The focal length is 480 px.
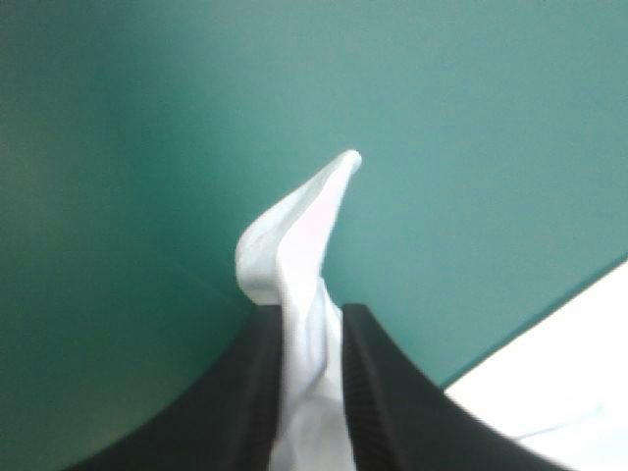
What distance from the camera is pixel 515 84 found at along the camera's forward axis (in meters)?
0.244

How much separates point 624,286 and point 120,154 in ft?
0.808

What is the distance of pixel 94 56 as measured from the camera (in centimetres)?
25.0

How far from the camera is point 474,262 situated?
0.229m

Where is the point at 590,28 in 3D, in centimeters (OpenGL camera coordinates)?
(14.2, 9.3, -24.9)

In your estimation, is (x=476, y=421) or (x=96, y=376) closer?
(x=476, y=421)

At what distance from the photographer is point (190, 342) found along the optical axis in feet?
0.735

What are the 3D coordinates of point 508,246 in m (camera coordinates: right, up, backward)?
(0.094, -0.017, -0.230)

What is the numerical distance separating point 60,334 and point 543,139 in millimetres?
246

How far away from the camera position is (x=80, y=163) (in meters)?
0.239

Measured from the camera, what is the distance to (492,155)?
0.238 metres

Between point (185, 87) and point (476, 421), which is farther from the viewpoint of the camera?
point (185, 87)

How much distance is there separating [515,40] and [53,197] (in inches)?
9.53

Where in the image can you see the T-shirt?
(304, 236)

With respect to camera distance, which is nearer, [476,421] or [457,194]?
[476,421]

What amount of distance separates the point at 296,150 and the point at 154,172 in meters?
0.070

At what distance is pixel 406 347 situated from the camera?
223 mm

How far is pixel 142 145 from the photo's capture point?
9.49 inches
